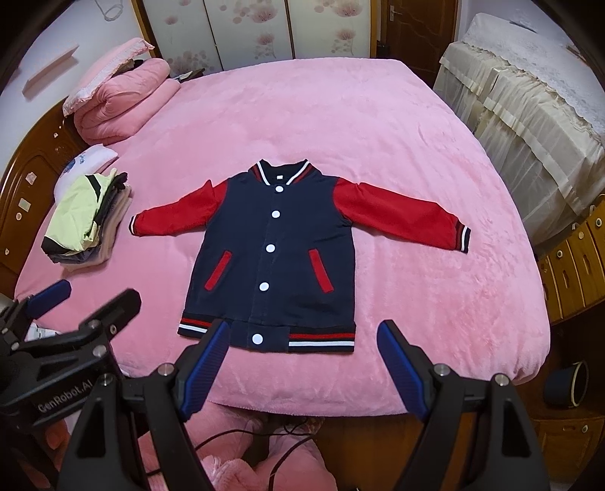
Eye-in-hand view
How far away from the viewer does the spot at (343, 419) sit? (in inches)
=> I'd say 26.0 inches.
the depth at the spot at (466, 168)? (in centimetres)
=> The spot at (466, 168) sits about 46.1 centimetres away.
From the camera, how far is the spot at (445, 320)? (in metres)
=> I'd estimate 0.319 metres.
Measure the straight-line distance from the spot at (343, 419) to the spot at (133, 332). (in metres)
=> That's roughly 0.707 metres.
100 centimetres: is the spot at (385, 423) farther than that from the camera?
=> No
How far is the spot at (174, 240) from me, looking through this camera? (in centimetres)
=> 45.1 centimetres or so.
